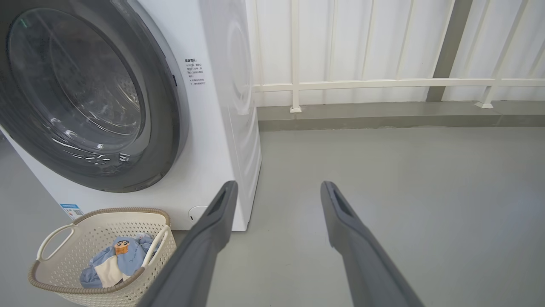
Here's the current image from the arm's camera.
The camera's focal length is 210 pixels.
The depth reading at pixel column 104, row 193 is 56.4 cm.
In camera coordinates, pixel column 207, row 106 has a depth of 41.2 cm.
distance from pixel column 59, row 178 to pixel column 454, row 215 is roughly 114.0 cm
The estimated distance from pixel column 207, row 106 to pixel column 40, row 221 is 86.5 cm.
